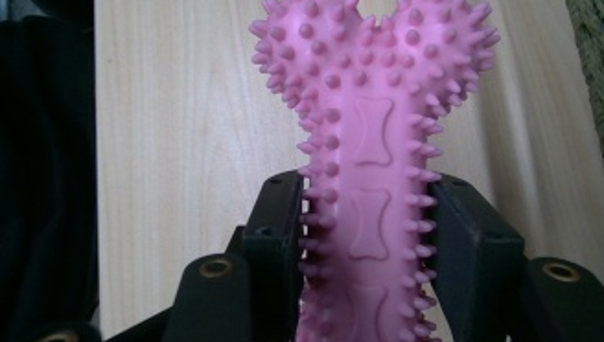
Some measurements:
- Find the distance between the bone toy at (372, 201) and the camera.
- 7.2 cm
- Looking at this photo, what's the depth of point (507, 19)?
- 17.3 cm
- Taking 30 cm as the threshold, is point (582, 102) beyond it from the camera? (yes/no)
- No
- Report the point-to-point distance between point (582, 102) and the bone toy at (372, 201).
- 13.9 cm
- Say the depth of point (115, 188).
- 20.7 cm
- Say which is more distant from the camera: point (400, 256) or point (109, 96).
- Point (109, 96)
- Depth check: which is nearer the camera, point (122, 19) or point (453, 212)?
- Point (453, 212)
- Distance between point (507, 19) and point (122, 19) please
- 19.8 cm
